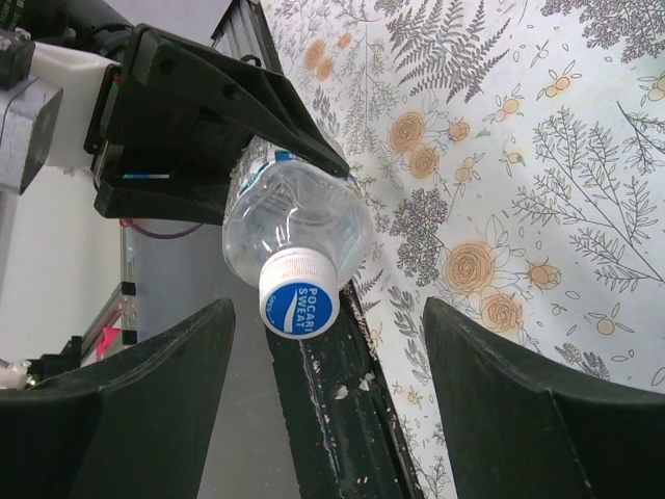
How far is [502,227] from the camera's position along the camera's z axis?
0.298m

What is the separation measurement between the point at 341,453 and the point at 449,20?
1.334 feet

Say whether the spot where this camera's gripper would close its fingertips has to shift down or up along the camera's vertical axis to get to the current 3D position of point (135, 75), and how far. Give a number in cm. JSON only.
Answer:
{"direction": "up", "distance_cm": 10.3}

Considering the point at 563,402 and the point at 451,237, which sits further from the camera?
the point at 451,237

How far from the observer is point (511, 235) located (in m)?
0.291

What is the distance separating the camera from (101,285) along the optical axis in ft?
7.501

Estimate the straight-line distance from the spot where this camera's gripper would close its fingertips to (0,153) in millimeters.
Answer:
143

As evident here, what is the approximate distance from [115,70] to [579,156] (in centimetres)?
28.0

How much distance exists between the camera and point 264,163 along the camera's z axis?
0.621ft

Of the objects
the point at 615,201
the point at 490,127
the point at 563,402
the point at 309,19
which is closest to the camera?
the point at 563,402

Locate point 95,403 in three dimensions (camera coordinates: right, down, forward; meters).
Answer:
(-0.036, 0.023, 0.062)

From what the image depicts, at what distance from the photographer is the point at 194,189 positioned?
0.815 ft

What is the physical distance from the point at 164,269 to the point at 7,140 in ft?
1.992

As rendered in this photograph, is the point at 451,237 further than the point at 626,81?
Yes

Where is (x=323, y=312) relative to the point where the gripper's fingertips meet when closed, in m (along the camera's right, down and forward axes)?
(-0.002, 0.002, 0.000)

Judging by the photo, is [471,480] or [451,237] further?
[451,237]

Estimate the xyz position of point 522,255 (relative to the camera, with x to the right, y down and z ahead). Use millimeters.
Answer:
(132, 1, 284)

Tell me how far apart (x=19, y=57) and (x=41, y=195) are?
2.650m

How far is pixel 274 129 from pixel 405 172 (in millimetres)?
180

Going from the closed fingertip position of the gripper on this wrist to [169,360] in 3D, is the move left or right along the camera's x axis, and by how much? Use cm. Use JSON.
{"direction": "left", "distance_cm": 3.5}

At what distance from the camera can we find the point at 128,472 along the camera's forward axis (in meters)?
0.072

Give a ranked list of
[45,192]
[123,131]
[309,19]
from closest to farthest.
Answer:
[123,131], [309,19], [45,192]

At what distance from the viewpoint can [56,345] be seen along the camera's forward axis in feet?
6.656

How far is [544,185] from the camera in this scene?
0.281 m

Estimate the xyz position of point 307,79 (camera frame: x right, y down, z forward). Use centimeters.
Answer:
(-3.3, -22.2, 51.8)

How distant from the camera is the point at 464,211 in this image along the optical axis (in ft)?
1.056

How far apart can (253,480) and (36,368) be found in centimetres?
72.4
